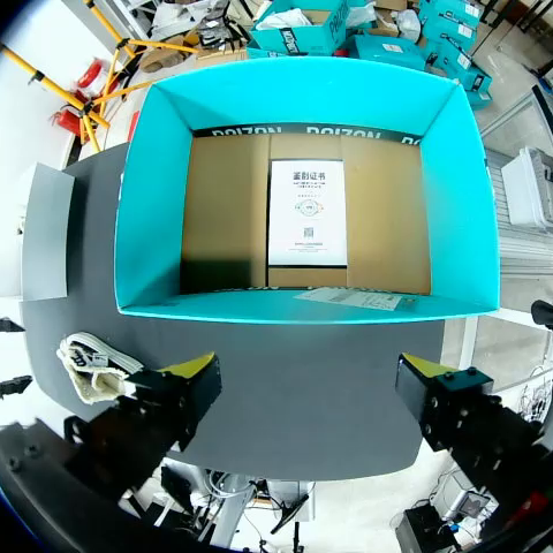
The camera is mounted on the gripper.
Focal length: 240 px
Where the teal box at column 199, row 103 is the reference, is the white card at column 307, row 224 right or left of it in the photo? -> right
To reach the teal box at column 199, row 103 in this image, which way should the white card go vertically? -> up
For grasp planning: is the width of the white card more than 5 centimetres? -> yes
